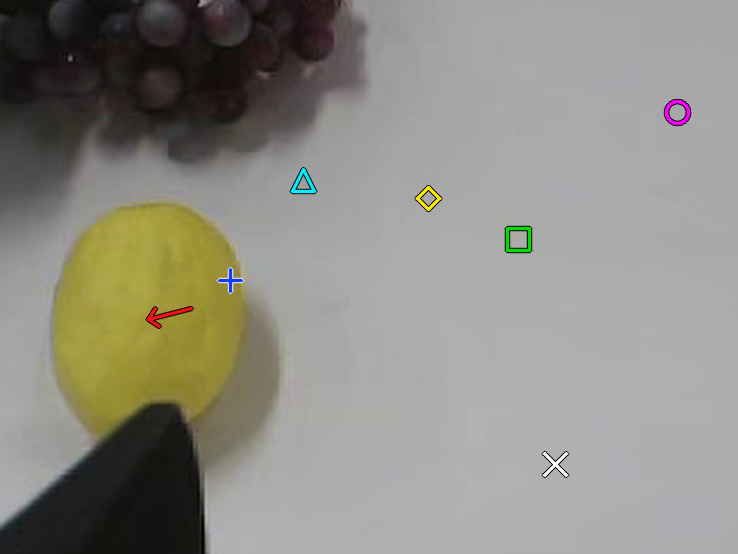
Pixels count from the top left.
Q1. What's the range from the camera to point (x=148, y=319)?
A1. 36.1 cm

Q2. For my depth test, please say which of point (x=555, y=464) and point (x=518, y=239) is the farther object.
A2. Point (x=518, y=239)

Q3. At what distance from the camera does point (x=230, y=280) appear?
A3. 38.0 cm

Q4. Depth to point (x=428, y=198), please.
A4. 45.6 cm

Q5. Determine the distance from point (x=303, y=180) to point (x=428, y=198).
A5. 5.3 cm

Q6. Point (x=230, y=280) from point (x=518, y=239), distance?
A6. 12.2 cm

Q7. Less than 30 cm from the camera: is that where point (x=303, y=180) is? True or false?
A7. False

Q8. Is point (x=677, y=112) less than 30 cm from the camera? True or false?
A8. False

